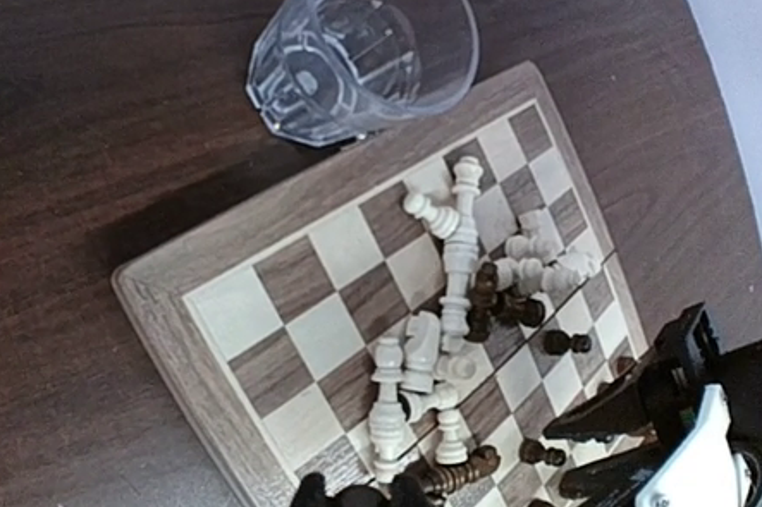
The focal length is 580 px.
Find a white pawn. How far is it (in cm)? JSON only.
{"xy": [439, 219], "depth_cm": 28.6}
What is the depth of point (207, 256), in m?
0.24
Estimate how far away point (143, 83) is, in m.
0.26
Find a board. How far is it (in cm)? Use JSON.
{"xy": [260, 313], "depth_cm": 24.3}
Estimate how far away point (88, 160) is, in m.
0.24
